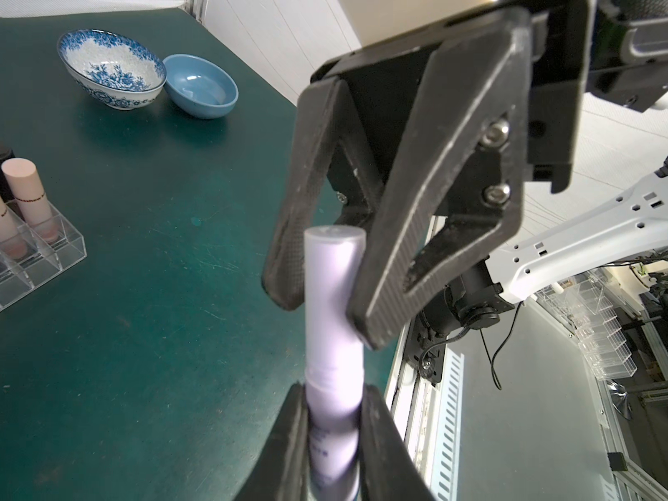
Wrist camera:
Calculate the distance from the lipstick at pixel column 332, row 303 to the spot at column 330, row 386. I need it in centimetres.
Around 2 centimetres, point to point.

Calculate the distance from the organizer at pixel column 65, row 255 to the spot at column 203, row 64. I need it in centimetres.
Around 36 centimetres, point to point.

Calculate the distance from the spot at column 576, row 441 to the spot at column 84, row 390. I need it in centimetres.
Around 78 centimetres, point to point.

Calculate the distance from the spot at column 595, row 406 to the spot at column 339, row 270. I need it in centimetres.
Around 88 centimetres, point to point.

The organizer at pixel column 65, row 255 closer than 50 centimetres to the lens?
yes

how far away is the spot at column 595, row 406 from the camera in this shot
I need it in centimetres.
I'd say 64 centimetres.

